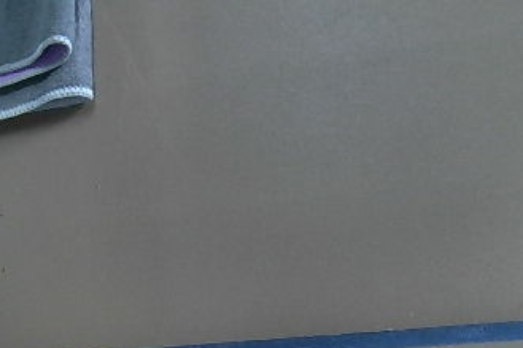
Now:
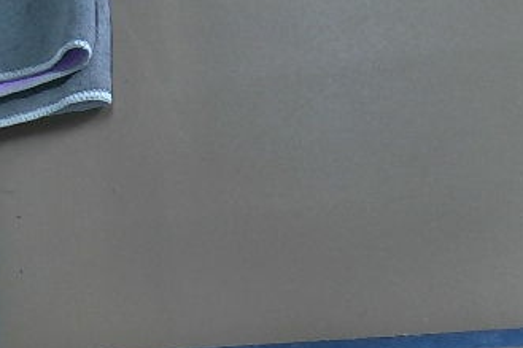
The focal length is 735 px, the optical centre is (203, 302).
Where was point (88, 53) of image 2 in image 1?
[68, 48]
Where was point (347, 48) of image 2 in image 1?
[329, 41]
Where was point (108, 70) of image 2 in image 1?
[90, 66]
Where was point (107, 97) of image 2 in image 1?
[88, 93]
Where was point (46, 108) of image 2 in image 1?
[27, 105]
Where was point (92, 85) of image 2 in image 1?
[73, 80]
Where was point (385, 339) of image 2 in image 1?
[370, 334]
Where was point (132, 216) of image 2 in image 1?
[115, 213]
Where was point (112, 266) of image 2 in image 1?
[95, 263]
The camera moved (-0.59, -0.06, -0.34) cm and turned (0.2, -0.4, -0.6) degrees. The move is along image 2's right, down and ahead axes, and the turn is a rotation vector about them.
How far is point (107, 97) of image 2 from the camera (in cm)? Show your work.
In image 1: (88, 93)
Lens distortion: small
With the camera's turn undone = (88, 93) rotated by (-0.2, 0.4, 0.6) degrees = (96, 95)
Parallax in x = 96 − 107 = -11 px
Pixels from centre = 96 − 203 = -107 px
Depth = (focal length × move right − pixels from centre × move ahead) / parallax = (735 × (-0.59) − (-107) × (-0.34)) / (-11) = (-433.65 − 36.38) / (-11) = -470.03 / (-11) = 42.7 cm
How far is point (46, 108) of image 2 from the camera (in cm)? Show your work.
In image 1: (27, 105)
Lens distortion: small
With the camera's turn undone = (27, 105) rotated by (-0.2, 0.4, 0.6) degrees = (35, 106)
Parallax in x = 35 − 46 = -11 px
Pixels from centre = 35 − 203 = -168 px
Depth = (focal length × move right − pixels from centre × move ahead) / parallax = (735 × (-0.59) − (-168) × (-0.34)) / (-11) = (-433.65 − 57.12) / (-11) = -490.77 / (-11) = 44.6 cm
